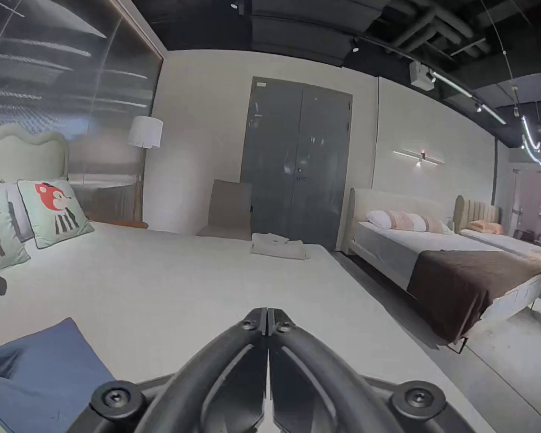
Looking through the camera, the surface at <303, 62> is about 2.60 metres away.
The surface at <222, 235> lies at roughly 1.73 metres from the camera.
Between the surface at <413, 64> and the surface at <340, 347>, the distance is 4.30 metres.
